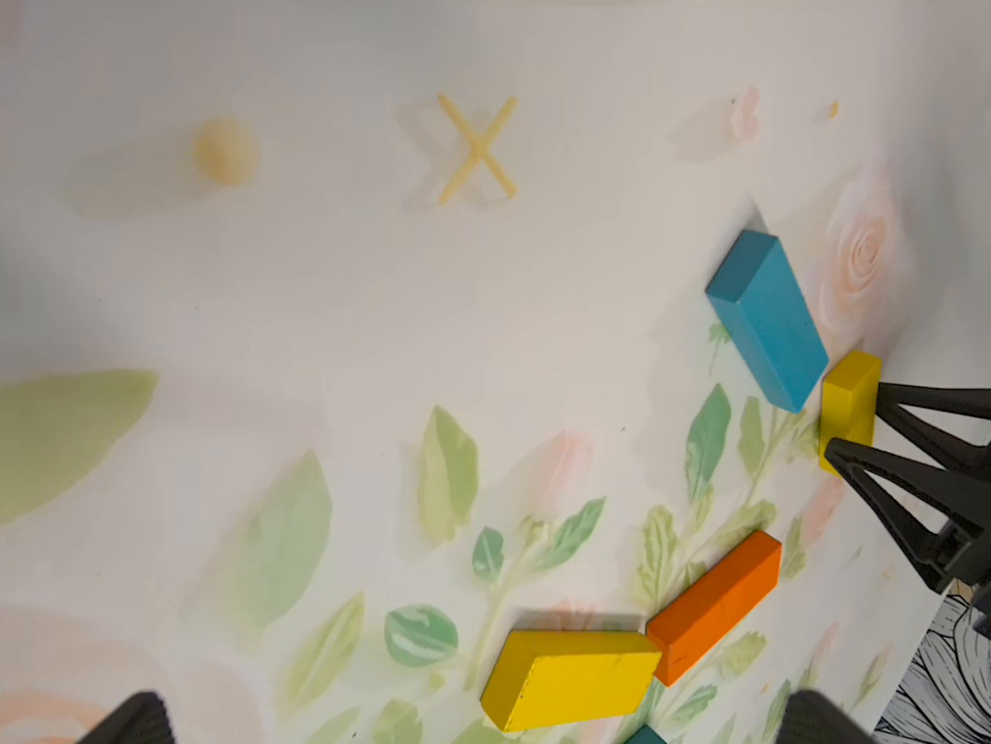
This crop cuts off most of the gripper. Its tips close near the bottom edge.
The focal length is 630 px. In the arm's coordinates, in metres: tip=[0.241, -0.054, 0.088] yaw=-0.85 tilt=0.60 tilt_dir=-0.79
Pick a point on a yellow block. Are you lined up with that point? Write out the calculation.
Yellow block: pixel (562, 678)
Going straight down, the gripper lands at: (297, 469)
Offset right in the picture ≈ 0.082 m
Offset up in the picture ≈ -0.109 m
Picture right, in the arm's axes = (cos(yaw), sin(yaw)) = (cos(-0.85), sin(-0.85)) = (0.660, -0.751)
Picture up, in the arm's axes = (-sin(yaw), cos(yaw)) = (0.751, 0.660)
Move = offset right · picture right + offset up · picture up = 0.082 · (0.660, -0.751) + (-0.109) · (0.751, 0.660) = (-0.028, -0.134) m
New position = tip + move = (0.241, -0.054) + (-0.028, -0.134) = (0.213, -0.188) m
Distance to move = √((-0.028)² + (-0.134)²) = 0.137 m
Lined up (within 0.02 m)? 0.137 ≥ 0.02, so no
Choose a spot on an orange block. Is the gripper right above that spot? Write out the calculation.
Orange block: pixel (706, 611)
Going straight down, the gripper lands at: (297, 469)
Offset right in the picture ≈ 0.171 m
Offset up in the picture ≈ -0.129 m
Picture right, in the arm's axes = (cos(yaw), sin(yaw)) = (cos(-0.85), sin(-0.85)) = (0.660, -0.751)
Picture up, in the arm's axes = (-sin(yaw), cos(yaw)) = (0.751, 0.660)
Move = offset right · picture right + offset up · picture up = 0.171 · (0.660, -0.751) + (-0.129) · (0.751, 0.660) = (0.016, -0.214) m
New position = tip + move = (0.241, -0.054) + (0.016, -0.214) = (0.257, -0.268) m
Distance to move = √(0.016² + (-0.214)²) = 0.215 m
Lined up (within 0.02 m)? 0.215 ≥ 0.02, so no
